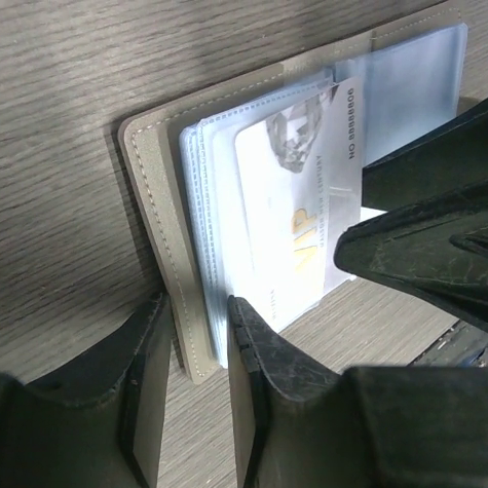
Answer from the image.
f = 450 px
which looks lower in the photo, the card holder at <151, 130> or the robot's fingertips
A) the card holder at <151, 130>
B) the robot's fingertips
B)
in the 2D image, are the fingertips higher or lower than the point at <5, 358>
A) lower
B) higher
B)
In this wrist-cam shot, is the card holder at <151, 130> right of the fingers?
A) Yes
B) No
B)
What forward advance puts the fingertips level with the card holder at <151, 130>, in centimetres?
2.2 cm.
